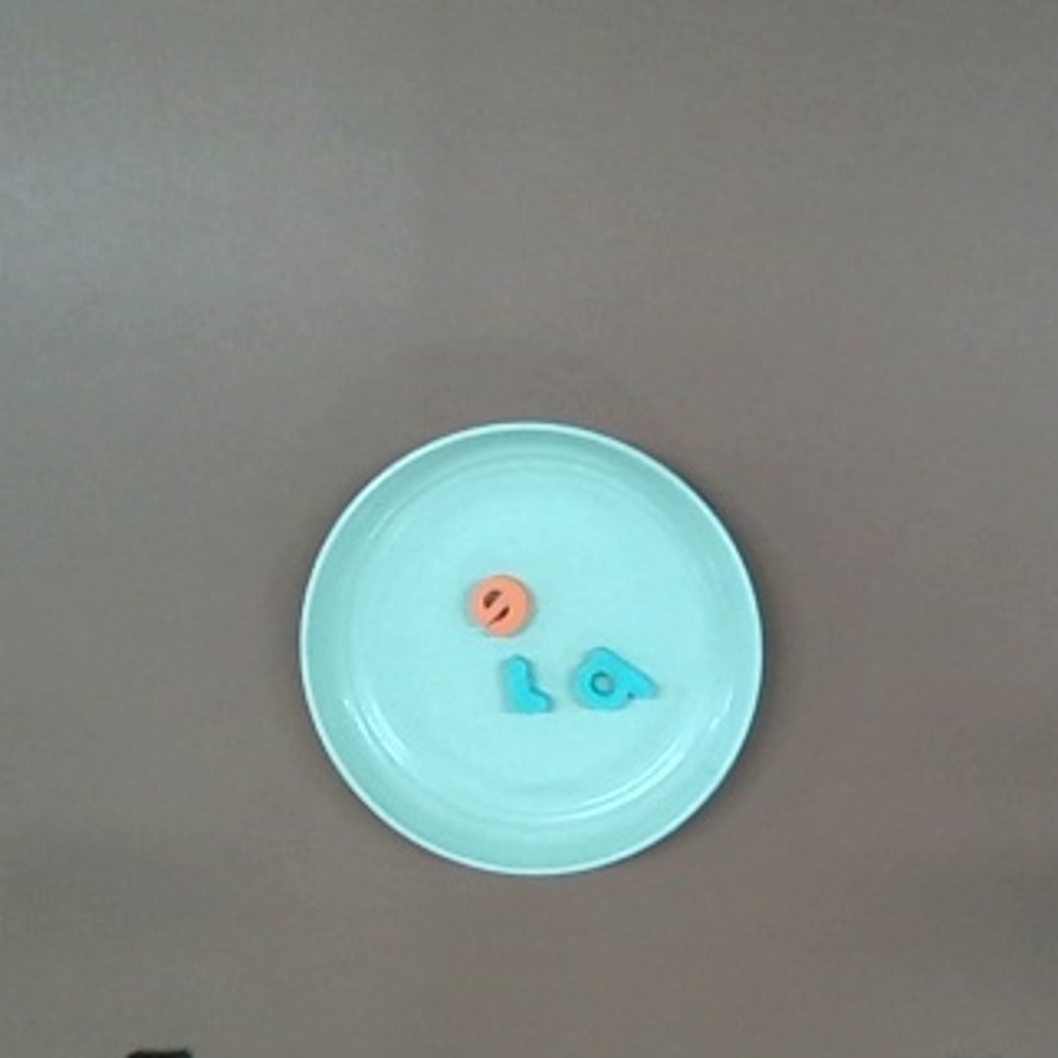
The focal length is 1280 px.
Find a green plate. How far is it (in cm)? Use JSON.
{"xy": [399, 737], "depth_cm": 57.0}
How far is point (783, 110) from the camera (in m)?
0.530
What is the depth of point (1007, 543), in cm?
55.8
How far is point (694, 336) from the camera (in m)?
0.547
